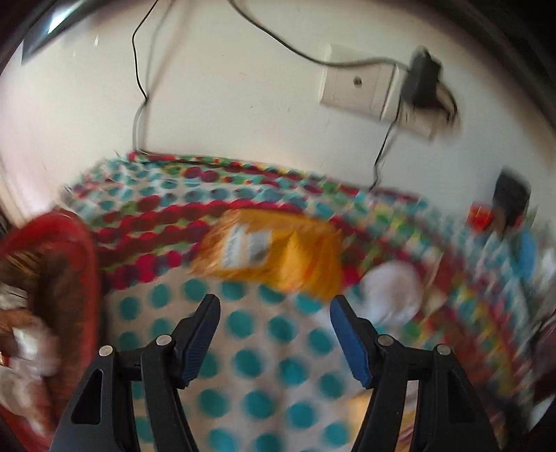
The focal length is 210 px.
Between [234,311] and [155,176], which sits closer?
[234,311]

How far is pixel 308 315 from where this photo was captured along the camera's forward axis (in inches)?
6.92

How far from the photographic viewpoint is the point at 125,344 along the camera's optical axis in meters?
0.133

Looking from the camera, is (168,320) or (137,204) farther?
(137,204)

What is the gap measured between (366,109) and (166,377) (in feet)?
1.012

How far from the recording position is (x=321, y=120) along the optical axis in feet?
0.813

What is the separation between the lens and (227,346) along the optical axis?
0.493 feet

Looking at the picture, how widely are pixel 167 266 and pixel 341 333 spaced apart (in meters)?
0.167

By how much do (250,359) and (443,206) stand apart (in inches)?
16.16

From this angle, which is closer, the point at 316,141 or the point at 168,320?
the point at 168,320

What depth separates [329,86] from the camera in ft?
0.674

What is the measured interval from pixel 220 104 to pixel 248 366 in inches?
11.94

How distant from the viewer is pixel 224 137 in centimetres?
28.2

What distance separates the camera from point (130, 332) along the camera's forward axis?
0.140 meters

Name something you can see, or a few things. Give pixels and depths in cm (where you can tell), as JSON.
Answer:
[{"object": "dotted cloth", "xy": [264, 365], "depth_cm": 14.4}, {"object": "red basket", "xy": [59, 278]}, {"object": "white rolled sock", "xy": [393, 289], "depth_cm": 15.0}, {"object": "yellow packet", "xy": [275, 254], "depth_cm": 16.0}]

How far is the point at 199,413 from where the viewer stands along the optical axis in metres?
0.111

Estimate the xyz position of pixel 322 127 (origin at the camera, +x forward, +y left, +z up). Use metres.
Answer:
(0.256, -0.065, 0.152)

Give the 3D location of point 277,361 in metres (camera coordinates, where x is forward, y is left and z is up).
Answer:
(0.148, -0.002, -0.094)
